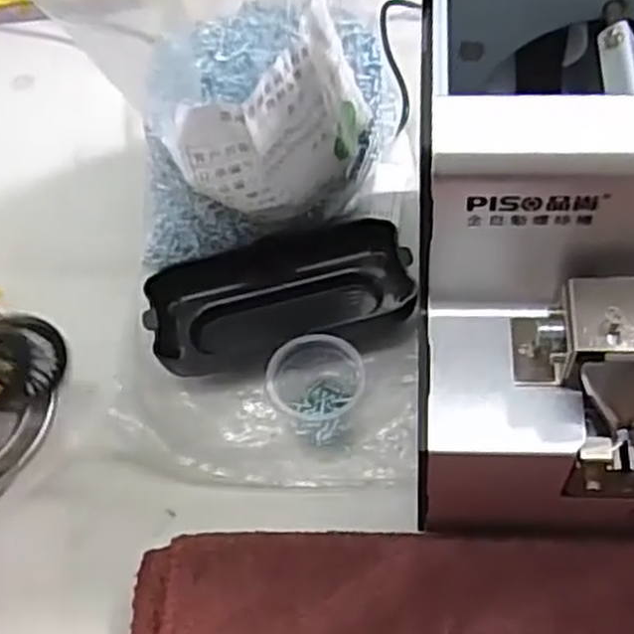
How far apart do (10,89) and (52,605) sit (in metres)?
0.29

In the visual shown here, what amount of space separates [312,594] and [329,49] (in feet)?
0.68

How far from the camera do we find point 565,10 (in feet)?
0.89

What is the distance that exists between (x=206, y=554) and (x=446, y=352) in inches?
4.79

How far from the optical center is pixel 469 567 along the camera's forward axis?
0.921 feet

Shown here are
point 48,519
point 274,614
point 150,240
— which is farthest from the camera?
point 150,240

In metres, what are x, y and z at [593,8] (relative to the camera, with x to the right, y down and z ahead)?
(0.092, -0.101, 0.265)

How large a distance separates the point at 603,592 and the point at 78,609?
0.647ft

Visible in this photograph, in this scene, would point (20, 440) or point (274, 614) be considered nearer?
point (274, 614)

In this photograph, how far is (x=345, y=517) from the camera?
11.91 inches

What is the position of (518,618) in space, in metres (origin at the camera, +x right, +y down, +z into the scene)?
(0.073, 0.109, 0.271)

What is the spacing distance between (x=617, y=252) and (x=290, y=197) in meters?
0.13

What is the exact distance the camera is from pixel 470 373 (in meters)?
0.25

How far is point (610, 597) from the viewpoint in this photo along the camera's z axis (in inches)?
10.54

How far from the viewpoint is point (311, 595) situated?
282 mm

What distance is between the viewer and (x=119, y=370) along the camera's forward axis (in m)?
0.33

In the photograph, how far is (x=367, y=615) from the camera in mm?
276

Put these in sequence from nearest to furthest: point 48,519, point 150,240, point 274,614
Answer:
point 274,614, point 48,519, point 150,240

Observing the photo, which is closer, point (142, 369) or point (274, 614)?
point (274, 614)

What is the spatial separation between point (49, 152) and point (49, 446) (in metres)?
0.18

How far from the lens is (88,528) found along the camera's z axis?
0.32 m

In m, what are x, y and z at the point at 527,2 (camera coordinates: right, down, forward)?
(0.071, -0.104, 0.270)
